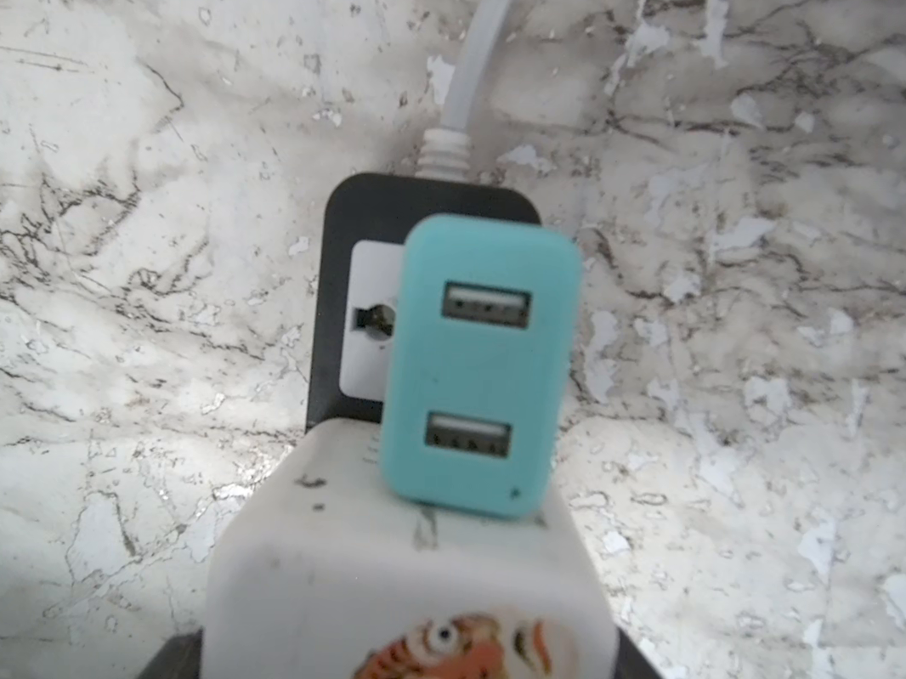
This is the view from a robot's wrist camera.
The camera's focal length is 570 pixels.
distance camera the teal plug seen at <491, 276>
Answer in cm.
7.9 centimeters
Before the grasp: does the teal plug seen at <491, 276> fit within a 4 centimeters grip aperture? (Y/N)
Y
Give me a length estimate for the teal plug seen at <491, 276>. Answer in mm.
39 millimeters
